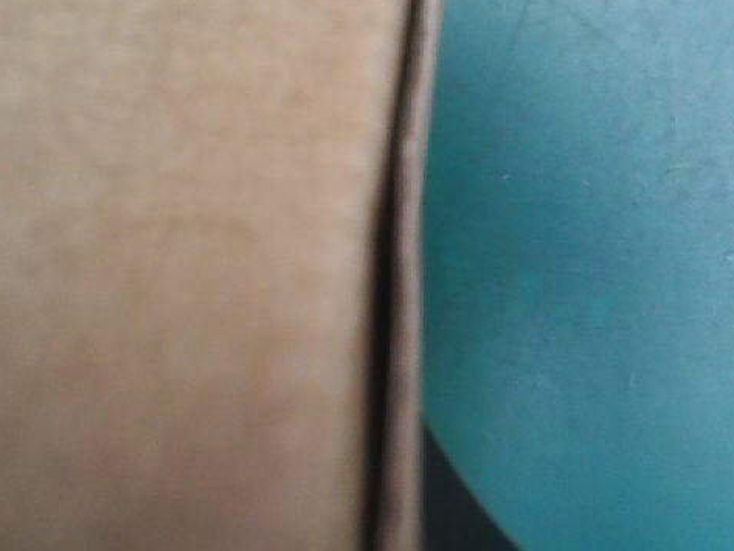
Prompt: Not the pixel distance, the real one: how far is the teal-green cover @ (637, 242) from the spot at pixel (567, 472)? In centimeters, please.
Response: Approx. 7.0 centimeters.

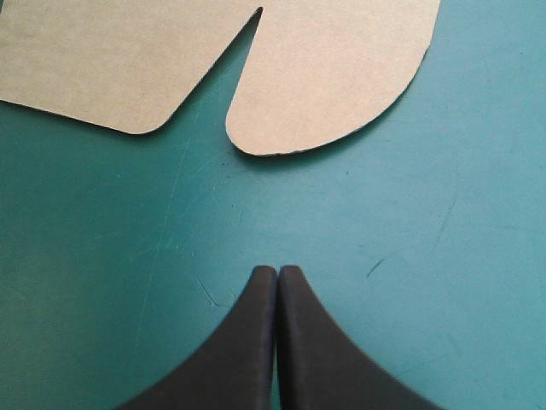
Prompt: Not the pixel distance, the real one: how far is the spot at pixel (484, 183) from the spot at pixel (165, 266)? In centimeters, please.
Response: Approx. 16.4 centimeters.

